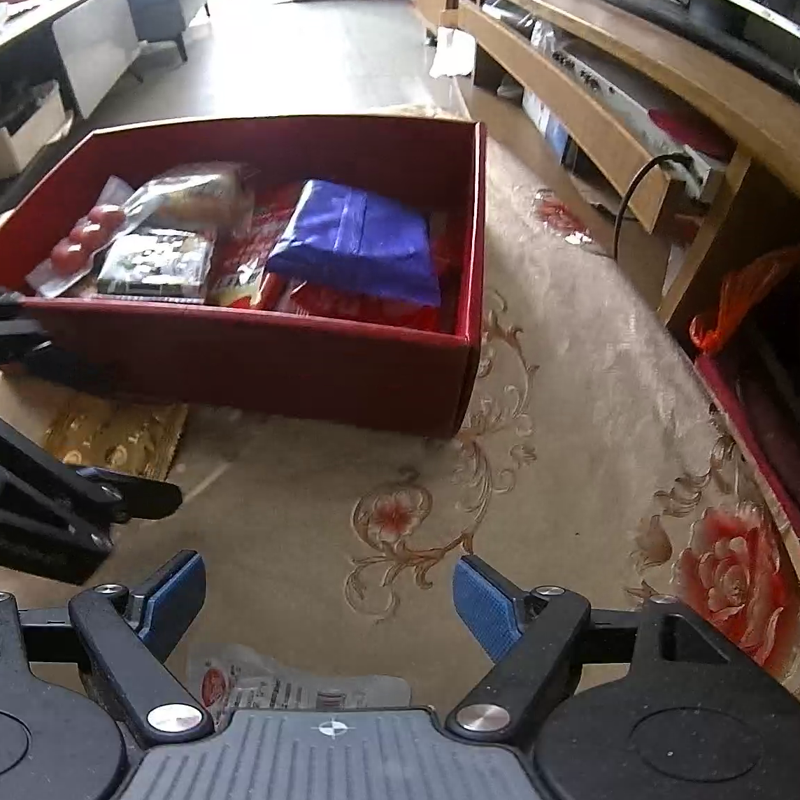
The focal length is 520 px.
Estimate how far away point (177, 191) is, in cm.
27.5
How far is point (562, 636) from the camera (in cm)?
7.5
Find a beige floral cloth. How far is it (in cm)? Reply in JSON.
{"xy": [591, 471], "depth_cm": 22.0}
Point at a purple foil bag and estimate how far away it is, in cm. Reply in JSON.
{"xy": [354, 240], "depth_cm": 22.7}
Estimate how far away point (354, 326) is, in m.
0.181
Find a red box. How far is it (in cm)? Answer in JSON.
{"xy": [377, 377], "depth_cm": 20.1}
